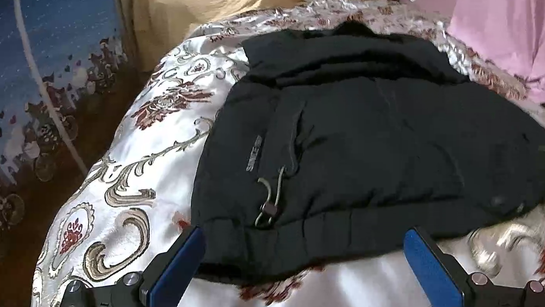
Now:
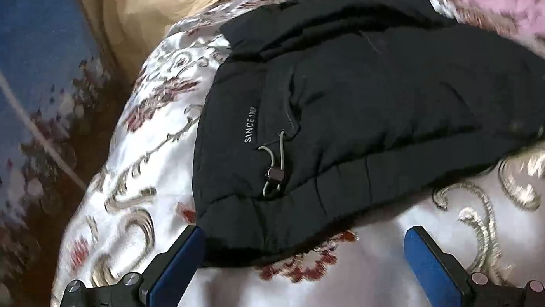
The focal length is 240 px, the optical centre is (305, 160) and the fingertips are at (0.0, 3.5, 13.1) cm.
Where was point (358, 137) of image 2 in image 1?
[348, 191]
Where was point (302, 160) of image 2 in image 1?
[295, 201]
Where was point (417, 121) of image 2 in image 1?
[405, 184]
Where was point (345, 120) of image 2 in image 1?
[341, 172]
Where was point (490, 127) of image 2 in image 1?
[472, 198]
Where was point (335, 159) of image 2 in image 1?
[324, 207]
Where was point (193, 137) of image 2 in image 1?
[198, 150]
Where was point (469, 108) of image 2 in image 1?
[458, 177]
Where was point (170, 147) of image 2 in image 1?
[175, 155]
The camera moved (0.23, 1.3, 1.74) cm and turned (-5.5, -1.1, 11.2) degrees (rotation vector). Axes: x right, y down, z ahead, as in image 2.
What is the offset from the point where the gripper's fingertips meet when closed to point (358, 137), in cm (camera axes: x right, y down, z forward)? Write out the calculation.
In image 1: (348, 191)
Lens distortion: small
With the camera's turn undone = (348, 191) rotated by (5.5, 1.1, -11.2) degrees = (355, 159)
Parallax in y = 159 - 137 = 22 px
Pixels from centre = 159 - 160 = -1 px
Depth = (focal length · move down - pixels from centre · move ahead) / parallax = (240 · 1.3 - (-1) · 1.74) / 22 = (312 - (-1.74)) / 22 = 313.74 / 22 = 14.3 cm
Right of the camera = (x - centre x) · depth / focal length = (358 - 305) · 14.3 / 240 = 3.2 cm
Down from the camera = (y - centre y) · depth / focal length = (137 - 160) · 14.3 / 240 = -1.4 cm
From the fingertips = (right, down, depth) - fingertips = (3.2, -1.4, 14.3) - (0.0, 3.5, 13.1) = (3.2, -4.9, 1.2) cm
Between the fingers? no
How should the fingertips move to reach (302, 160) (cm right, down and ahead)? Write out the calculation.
In image 1: (295, 201)
Lens distortion: small
With the camera's turn undone = (295, 201) rotated by (5.5, 1.1, -11.2) degrees = (306, 178)
Parallax in y = 178 - 160 = 18 px
Pixels from centre = 178 - 160 = 18 px
Depth = (focal length · move down - pixels from centre · move ahead) / parallax = (240 · 1.3 - 18 · 1.74) / 18 = (312 - 31.32) / 18 = 280.68 / 18 = 15.6 cm
Right of the camera = (x - centre x) · depth / focal length = (302 - 305) · 15.6 / 240 = -0.2 cm
Down from the camera = (y - centre y) · depth / focal length = (160 - 160) · 15.6 / 240 = 0.0 cm
From the fingertips = (right, down, depth) - fingertips = (-0.2, 0.0, 15.6) - (0.0, 3.5, 13.1) = (-0.2, -3.5, 2.5) cm
Between the fingers? no
